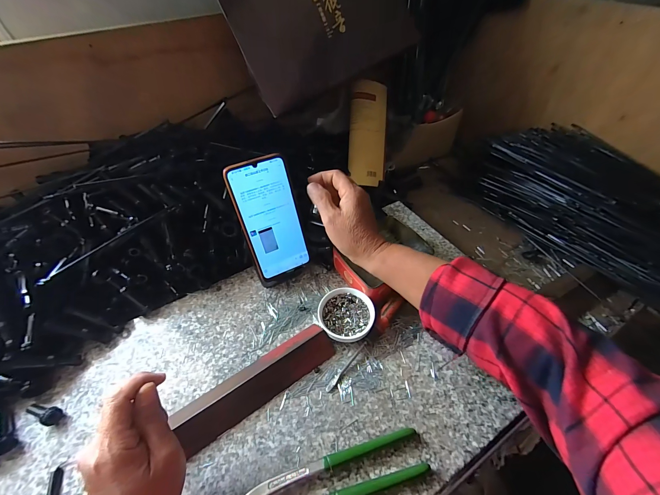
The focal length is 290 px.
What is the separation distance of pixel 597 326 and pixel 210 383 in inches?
20.76

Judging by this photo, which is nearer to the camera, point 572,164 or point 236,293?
point 236,293

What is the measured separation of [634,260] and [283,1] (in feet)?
2.051

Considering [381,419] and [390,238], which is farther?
[390,238]

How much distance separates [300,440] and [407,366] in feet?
0.480

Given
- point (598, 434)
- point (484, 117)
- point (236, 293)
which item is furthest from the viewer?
point (484, 117)

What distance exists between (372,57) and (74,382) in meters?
0.617

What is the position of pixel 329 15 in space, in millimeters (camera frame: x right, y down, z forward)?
(0, -338, 420)

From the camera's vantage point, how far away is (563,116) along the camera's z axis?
54.5cm

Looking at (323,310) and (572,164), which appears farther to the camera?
(572,164)

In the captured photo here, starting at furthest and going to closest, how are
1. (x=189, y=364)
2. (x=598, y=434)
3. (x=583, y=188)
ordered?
(x=583, y=188) > (x=189, y=364) > (x=598, y=434)

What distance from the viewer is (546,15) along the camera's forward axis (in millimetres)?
510

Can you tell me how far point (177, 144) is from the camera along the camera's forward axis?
0.450 meters

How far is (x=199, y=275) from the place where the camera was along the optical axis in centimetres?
42.8

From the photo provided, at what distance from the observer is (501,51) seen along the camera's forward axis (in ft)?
1.903

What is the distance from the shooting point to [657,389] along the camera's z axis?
0.201 metres

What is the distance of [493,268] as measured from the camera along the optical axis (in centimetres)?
48.1

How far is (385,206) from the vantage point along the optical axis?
55.5 cm

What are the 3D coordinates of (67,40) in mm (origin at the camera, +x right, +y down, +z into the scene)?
(-342, -270, 377)

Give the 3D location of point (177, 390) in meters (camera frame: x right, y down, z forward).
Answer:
(-0.180, 0.168, 0.340)

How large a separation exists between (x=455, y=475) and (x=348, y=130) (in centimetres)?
55.6

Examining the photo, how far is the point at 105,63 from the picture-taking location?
40.3 centimetres

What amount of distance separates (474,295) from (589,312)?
0.290 metres
